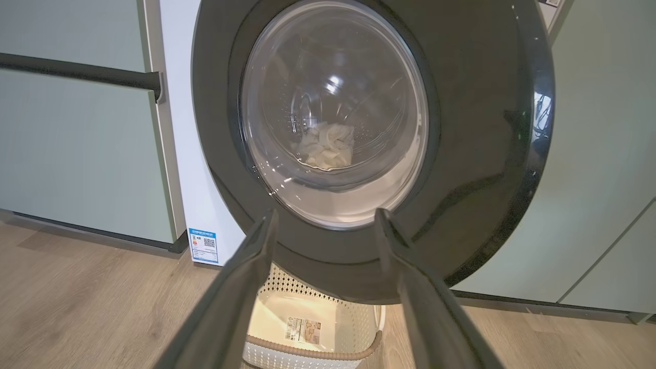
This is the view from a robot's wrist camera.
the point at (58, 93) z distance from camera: 18.0 inches
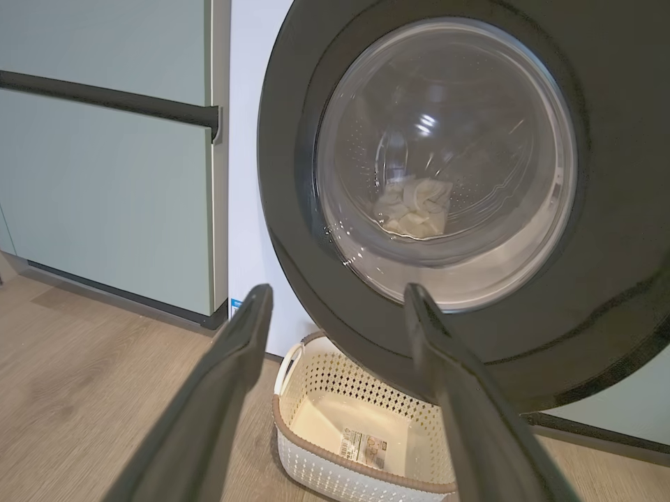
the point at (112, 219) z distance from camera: 25.8 inches
